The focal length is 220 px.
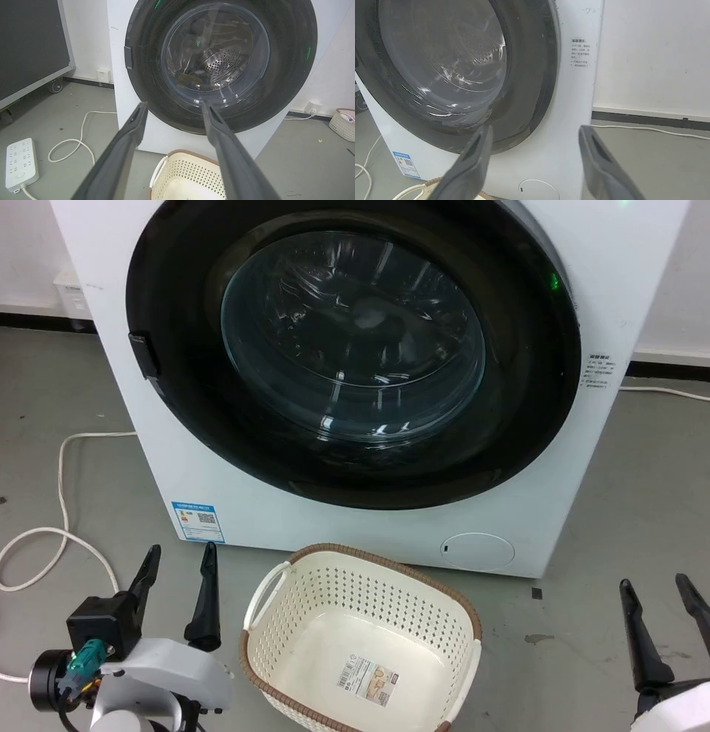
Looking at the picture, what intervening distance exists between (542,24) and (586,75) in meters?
0.116

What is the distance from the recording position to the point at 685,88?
852mm

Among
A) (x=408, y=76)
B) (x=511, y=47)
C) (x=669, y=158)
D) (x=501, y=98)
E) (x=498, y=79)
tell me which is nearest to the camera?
(x=511, y=47)

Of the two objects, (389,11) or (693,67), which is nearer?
(389,11)

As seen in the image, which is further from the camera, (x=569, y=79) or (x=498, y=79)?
(x=498, y=79)

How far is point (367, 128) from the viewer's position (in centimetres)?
107.7

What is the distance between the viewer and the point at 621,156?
2.641 feet

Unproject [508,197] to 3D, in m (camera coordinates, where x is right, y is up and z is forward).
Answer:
(-0.071, -0.284, 0.610)

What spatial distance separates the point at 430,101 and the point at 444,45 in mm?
142

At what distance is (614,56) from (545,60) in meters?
0.625

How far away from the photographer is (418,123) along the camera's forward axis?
0.515 m

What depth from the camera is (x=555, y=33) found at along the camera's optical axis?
0.320 m

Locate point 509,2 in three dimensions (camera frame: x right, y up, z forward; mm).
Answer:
(-35, 145, 337)

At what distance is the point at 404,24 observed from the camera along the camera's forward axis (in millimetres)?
473

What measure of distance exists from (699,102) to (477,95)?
0.871 m

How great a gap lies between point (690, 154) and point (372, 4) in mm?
1056

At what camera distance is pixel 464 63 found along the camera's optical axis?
0.486 m

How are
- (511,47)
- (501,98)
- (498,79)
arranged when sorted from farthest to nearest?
(498,79)
(501,98)
(511,47)

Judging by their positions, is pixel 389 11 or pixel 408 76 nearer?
pixel 389 11

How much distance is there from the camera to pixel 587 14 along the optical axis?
33.8 cm

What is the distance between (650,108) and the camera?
0.926 m

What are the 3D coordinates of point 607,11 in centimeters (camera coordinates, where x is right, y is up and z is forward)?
(27.1, 32.1, 81.9)

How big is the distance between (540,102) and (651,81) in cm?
68.7
